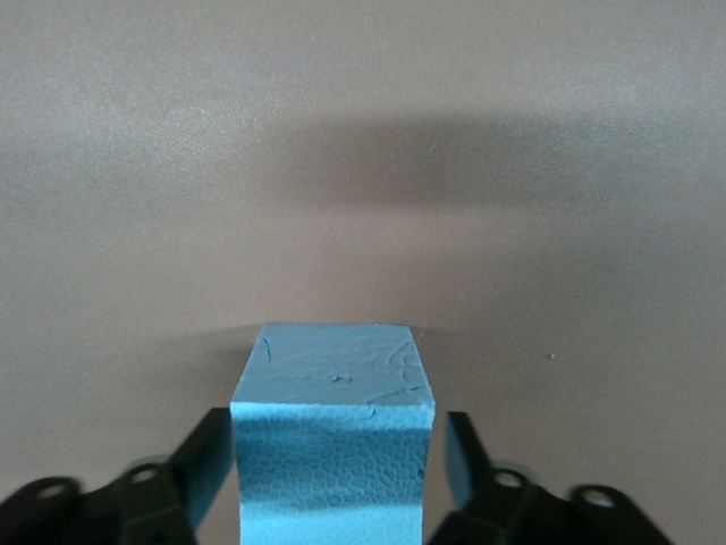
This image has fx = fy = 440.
The distance from the camera to the blue block at pixel <334, 437> is 12.3 centimetres.
